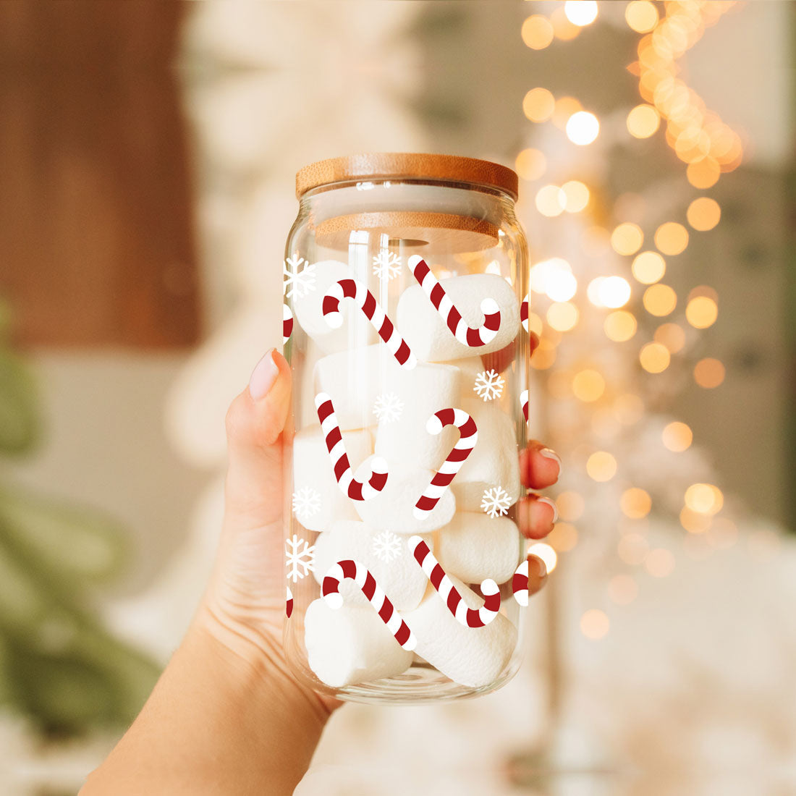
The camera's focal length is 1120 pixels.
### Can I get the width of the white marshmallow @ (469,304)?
0.024 m

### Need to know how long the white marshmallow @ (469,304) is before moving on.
0.038 m

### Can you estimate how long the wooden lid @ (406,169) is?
0.066 m

